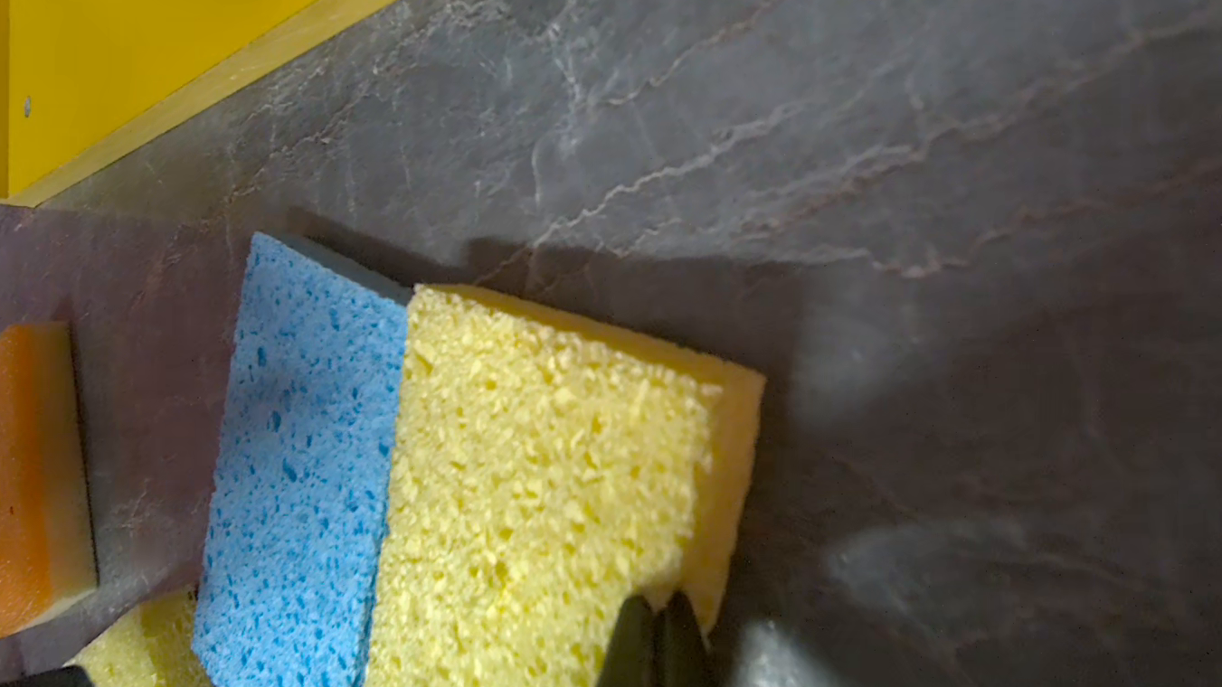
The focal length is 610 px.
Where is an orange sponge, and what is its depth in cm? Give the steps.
Pixel: (27, 463)
Edges: (10, 327), (43, 621)
Span in the image = √((43 - 10)² + (621 - 327)²) = 296 px
Physical span ≈ 11.8 cm
Distance from the camera = focal length × physical span / span in the image = 610 × 11.8 / 296 = 24.3 cm
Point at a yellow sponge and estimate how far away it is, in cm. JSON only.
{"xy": [576, 432], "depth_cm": 10.0}
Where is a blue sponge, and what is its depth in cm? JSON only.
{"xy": [305, 455], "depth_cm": 15.4}
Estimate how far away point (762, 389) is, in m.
0.100
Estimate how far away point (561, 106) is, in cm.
12.9
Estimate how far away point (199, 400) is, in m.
0.212
